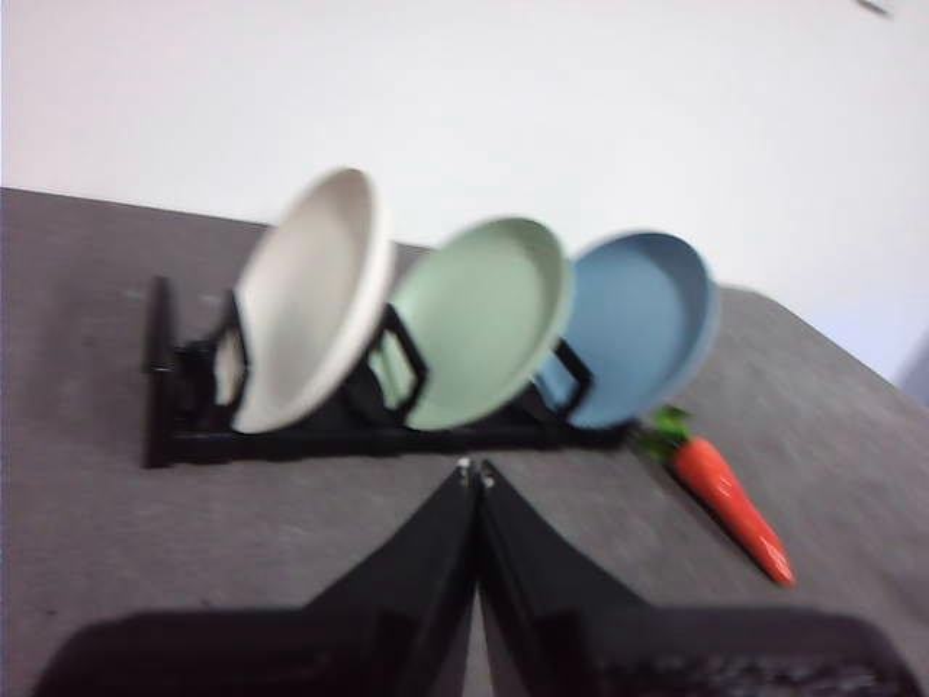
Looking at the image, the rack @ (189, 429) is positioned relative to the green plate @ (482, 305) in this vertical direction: down.
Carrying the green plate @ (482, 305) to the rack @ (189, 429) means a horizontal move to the left in the frame.
